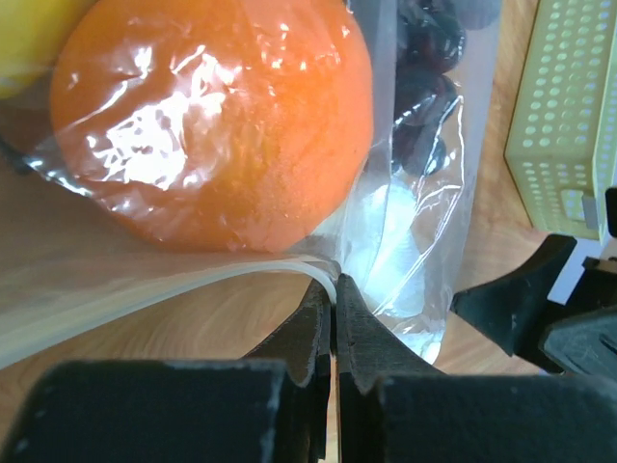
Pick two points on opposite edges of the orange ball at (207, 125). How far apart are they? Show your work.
True span ~ 9.2 cm
Endpoints: (53, 125), (372, 125)
Span in pixels = 372 - 53 = 319 px
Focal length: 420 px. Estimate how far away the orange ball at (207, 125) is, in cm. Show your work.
Depth = focal length * true span / span in pixels = 420 * 9.2 / 319 = 12.1 cm
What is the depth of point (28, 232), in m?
0.108
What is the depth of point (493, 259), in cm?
43.2
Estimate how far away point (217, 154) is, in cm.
11.5
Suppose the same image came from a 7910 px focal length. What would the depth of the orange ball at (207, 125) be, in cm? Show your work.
Depth = focal length * true span / span in pixels = 7910 * 9.2 / 319 = 228.1 cm
